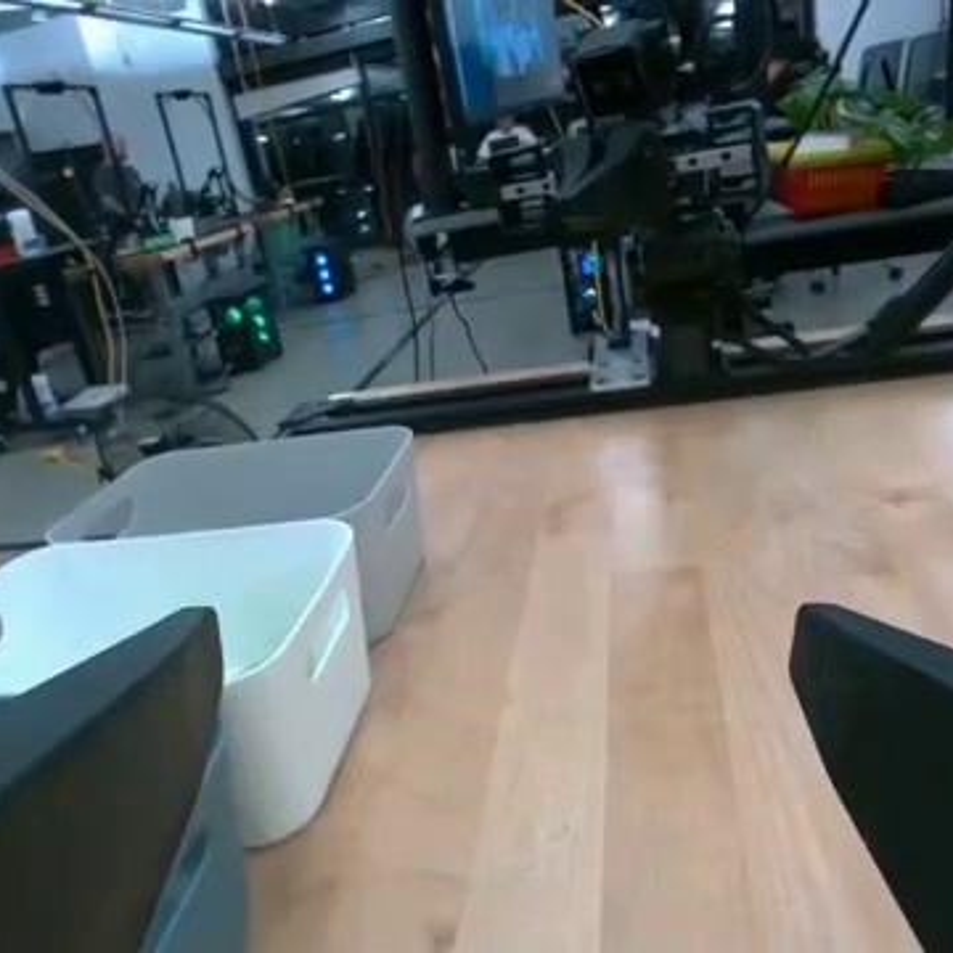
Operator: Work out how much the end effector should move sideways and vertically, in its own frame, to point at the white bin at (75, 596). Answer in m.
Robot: 0.195 m left / 0.156 m down
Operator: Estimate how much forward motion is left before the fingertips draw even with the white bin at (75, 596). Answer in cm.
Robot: approximately 31.1 cm
